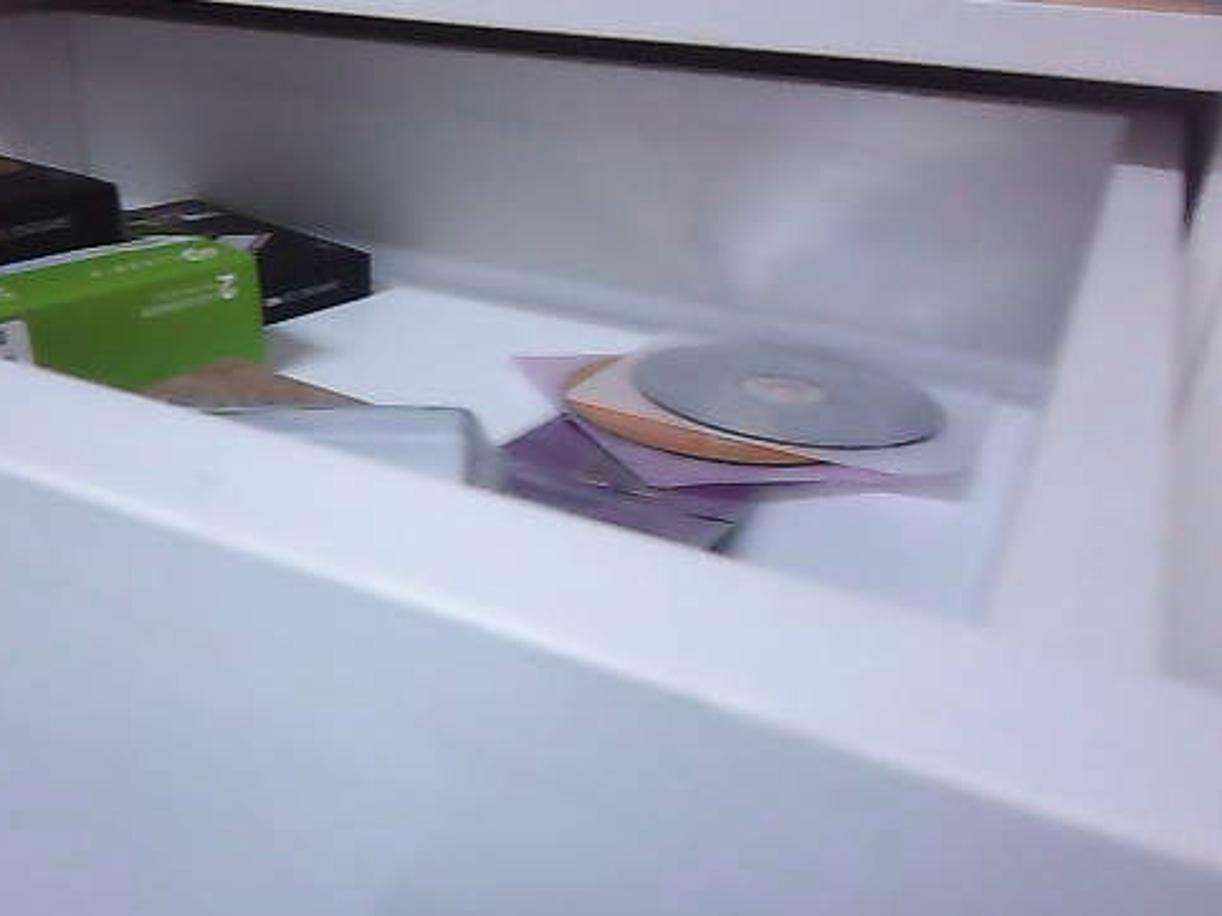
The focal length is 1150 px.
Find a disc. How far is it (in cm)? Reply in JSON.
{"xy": [755, 388], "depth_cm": 43.4}
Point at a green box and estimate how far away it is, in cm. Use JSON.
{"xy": [137, 312], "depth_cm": 41.3}
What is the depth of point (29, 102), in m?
0.61
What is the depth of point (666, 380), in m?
0.44
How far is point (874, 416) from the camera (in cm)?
41.7
